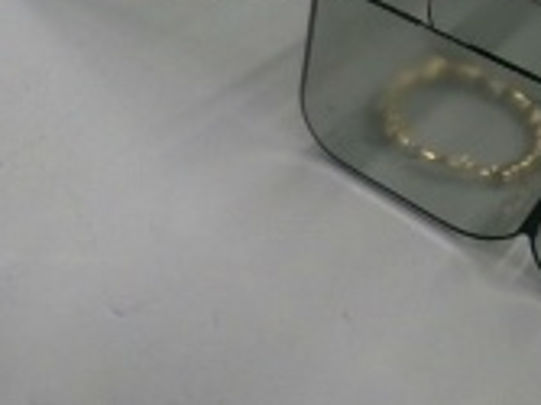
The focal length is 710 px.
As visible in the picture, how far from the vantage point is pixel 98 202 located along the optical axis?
15.8 centimetres

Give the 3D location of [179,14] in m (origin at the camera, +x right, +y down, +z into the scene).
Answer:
(-0.027, -0.056, 0.211)

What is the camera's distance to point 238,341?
0.14 metres

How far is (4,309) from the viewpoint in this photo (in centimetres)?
13.6

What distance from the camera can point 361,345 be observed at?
14.0 cm

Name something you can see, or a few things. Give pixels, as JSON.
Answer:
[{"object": "gold beaded bracelet", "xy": [468, 121]}]

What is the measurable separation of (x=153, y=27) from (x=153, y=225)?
7.6cm

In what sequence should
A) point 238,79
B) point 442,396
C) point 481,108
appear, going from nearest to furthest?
point 442,396
point 481,108
point 238,79

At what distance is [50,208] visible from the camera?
0.15 meters

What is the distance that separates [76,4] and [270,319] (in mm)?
121

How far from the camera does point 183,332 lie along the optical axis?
0.450 feet

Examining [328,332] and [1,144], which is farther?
[1,144]

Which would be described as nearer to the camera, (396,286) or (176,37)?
(396,286)

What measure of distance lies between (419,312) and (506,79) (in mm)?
55

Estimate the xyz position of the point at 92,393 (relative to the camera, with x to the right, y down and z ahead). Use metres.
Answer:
(-0.033, 0.035, 0.126)

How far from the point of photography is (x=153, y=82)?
18.9 centimetres

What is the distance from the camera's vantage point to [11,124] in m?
0.17

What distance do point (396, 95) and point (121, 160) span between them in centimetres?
6.6
